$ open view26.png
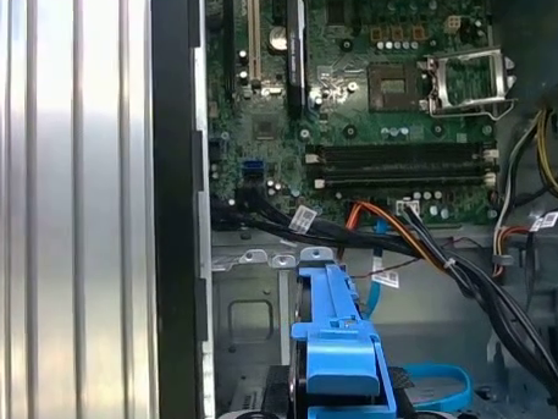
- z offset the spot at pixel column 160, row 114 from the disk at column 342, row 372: 4.9 inches
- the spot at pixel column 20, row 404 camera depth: 16.3 inches
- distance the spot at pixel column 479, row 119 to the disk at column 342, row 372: 13.5 inches
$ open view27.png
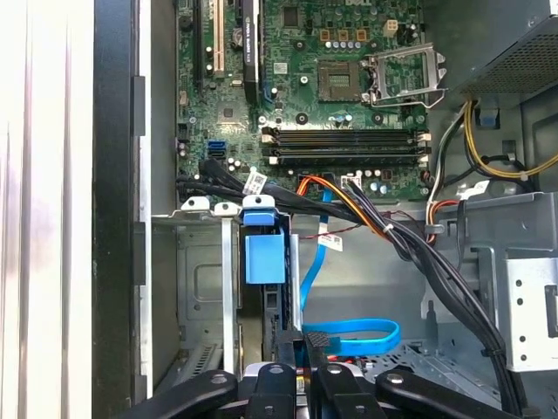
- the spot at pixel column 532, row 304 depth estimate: 7.4 inches
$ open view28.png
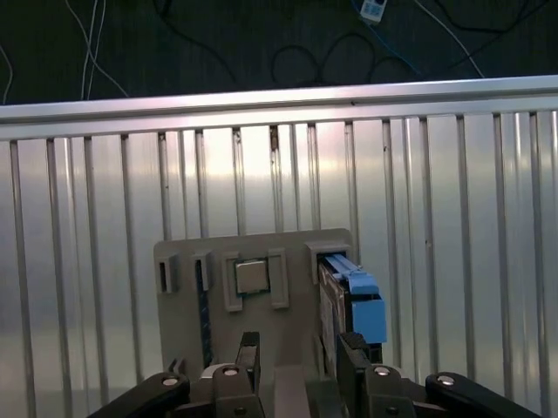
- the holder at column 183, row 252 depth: 14.1 inches
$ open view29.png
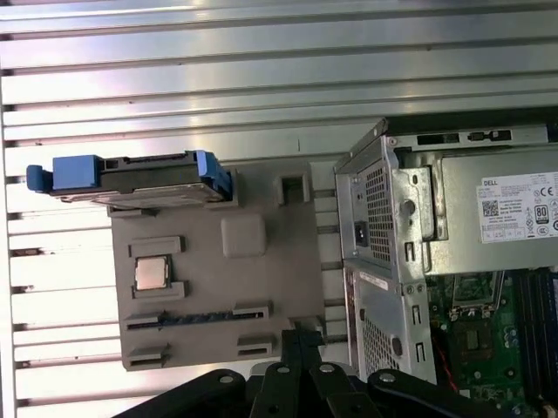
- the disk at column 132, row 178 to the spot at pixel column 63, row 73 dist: 10.0 inches
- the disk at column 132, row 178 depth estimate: 8.7 inches
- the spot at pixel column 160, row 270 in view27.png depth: 10.9 inches
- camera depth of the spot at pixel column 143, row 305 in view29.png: 14.2 inches
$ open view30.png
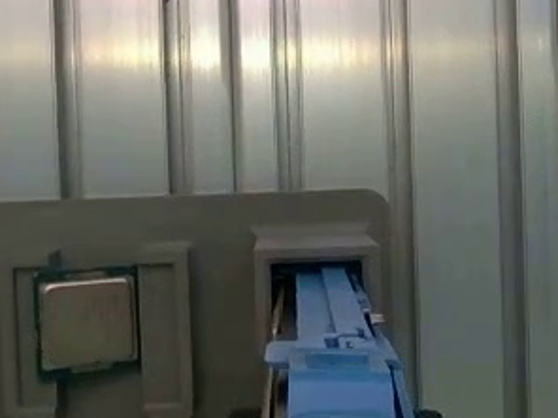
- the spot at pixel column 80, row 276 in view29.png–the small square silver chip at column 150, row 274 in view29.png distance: 3.3 inches
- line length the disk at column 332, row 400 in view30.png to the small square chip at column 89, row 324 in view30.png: 6.0 inches
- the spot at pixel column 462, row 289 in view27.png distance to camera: 9.5 inches
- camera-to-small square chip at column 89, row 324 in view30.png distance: 10.2 inches
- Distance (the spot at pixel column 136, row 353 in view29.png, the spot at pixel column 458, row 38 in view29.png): 19.3 inches
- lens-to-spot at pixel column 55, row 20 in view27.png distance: 13.9 inches
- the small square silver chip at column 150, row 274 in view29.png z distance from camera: 14.0 inches
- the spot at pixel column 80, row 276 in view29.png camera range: 14.6 inches
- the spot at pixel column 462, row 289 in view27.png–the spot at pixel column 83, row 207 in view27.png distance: 13.5 inches
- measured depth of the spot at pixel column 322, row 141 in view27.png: 12.8 inches
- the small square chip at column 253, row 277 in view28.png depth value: 13.8 inches
